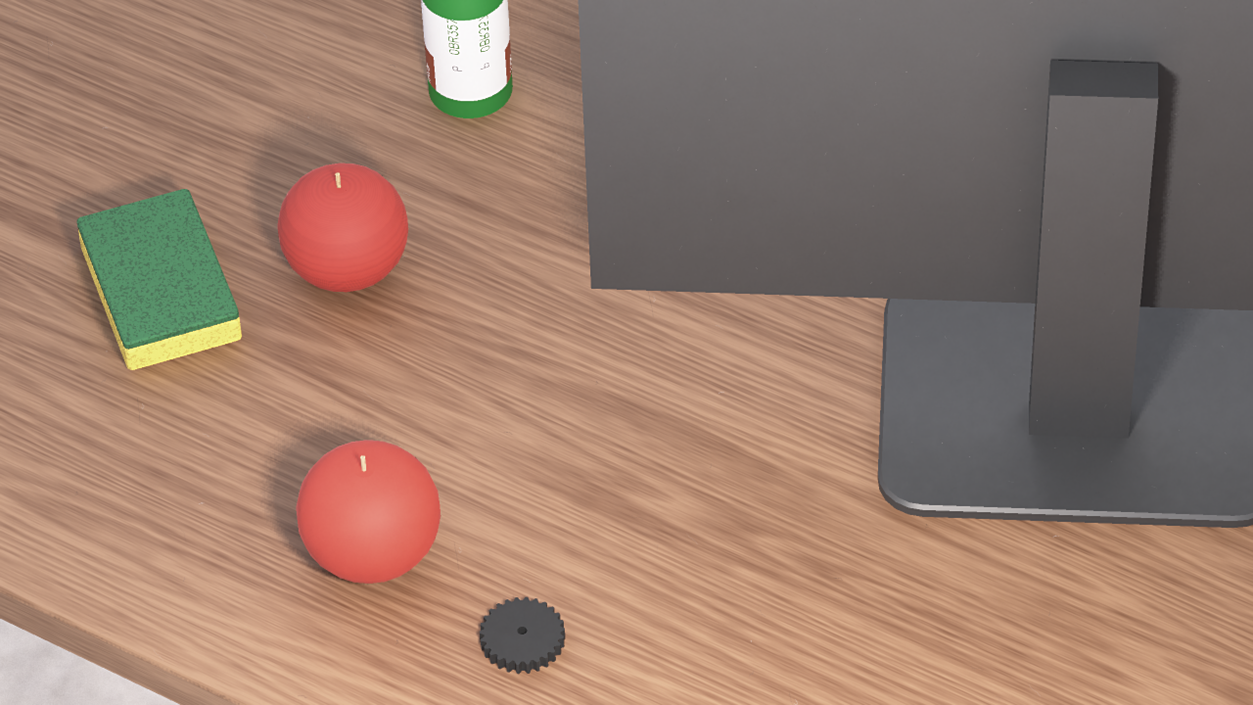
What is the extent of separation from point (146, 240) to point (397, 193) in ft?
0.485

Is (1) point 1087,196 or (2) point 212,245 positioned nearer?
(1) point 1087,196

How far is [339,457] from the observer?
2528 millimetres

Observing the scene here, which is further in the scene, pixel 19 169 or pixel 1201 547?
pixel 19 169

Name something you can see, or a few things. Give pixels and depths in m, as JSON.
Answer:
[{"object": "sponge", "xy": [159, 279], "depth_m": 2.675}]

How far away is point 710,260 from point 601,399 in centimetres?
13.1

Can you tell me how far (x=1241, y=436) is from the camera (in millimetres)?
2599

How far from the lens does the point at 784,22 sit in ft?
7.905

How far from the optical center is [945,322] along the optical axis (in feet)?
8.723

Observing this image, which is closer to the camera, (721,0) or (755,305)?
(721,0)

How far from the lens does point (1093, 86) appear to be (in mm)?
2402

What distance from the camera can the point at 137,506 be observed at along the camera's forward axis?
8.523 feet

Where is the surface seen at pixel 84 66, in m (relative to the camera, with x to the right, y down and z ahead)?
(-0.325, -0.172, 2.822)

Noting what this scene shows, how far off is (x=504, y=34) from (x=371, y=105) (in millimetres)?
98

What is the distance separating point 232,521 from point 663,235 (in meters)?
0.288

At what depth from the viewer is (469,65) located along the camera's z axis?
2.752m

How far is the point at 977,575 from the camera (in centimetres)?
255.2

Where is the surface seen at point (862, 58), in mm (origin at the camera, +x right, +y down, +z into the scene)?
(122, -152, 2426)
